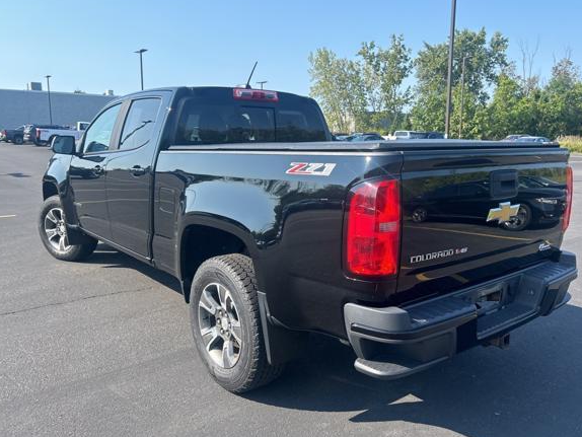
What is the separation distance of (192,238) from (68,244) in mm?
3218

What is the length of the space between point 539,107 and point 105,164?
53.5m

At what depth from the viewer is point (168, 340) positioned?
4.10m

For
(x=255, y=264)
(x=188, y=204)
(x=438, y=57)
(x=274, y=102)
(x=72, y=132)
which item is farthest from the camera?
(x=438, y=57)

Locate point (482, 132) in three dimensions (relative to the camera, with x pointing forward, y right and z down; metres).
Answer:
(43.07, 16.52, -7.45)

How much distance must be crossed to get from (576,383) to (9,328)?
4.45 metres

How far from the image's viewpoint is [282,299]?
9.23ft

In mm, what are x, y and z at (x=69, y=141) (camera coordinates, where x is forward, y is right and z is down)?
(5507, -2416, -840)

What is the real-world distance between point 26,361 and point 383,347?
2.70 meters

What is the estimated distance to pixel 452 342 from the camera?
2.55m

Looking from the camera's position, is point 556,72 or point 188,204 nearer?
point 188,204

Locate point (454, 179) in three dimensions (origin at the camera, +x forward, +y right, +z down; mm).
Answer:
(2649, 870, -205)

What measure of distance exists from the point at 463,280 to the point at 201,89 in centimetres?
266

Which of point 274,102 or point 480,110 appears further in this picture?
point 480,110

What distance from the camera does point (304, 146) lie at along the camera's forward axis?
279 cm

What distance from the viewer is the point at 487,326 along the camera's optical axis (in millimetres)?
2818

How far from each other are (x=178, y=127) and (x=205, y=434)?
2367 mm

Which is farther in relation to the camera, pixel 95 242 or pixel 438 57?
pixel 438 57

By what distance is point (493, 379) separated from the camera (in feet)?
11.5

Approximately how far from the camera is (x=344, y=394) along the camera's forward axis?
3.31m

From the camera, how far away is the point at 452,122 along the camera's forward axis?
41841mm

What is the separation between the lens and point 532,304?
311cm

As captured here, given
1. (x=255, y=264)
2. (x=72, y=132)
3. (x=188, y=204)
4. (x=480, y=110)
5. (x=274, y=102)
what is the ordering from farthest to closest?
1. (x=480, y=110)
2. (x=72, y=132)
3. (x=274, y=102)
4. (x=188, y=204)
5. (x=255, y=264)
